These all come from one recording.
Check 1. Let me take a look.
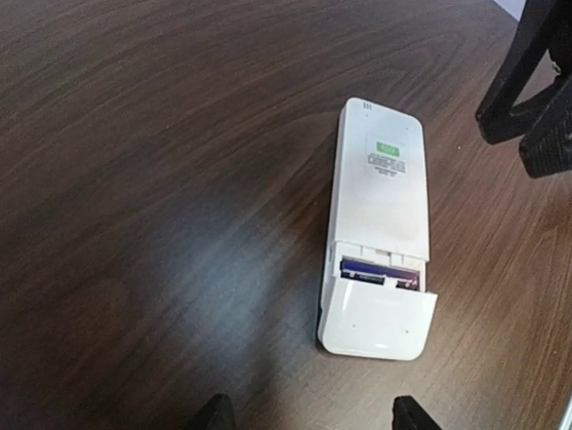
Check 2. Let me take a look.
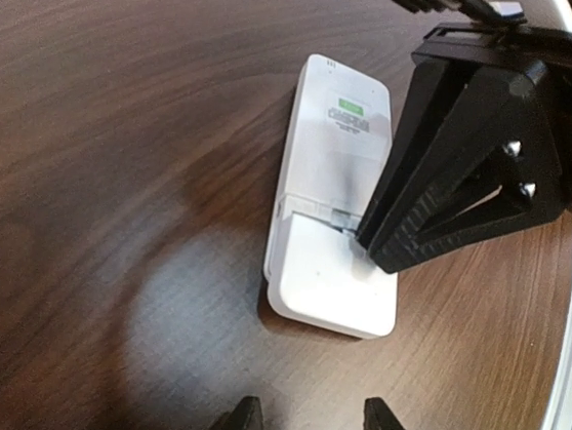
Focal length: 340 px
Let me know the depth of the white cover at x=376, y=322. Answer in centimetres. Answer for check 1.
14.9 cm

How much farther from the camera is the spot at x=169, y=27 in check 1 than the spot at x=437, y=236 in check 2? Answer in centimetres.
11.7 cm

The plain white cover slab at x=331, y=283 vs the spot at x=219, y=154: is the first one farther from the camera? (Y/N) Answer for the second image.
N

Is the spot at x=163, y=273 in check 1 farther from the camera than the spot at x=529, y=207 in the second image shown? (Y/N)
Y

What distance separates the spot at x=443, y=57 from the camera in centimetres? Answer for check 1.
29.5 cm

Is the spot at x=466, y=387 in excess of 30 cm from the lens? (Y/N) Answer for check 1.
N

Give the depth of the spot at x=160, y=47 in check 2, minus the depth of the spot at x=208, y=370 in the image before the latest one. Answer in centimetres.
3.5 cm

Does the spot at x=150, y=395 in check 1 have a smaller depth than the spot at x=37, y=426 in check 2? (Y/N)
N

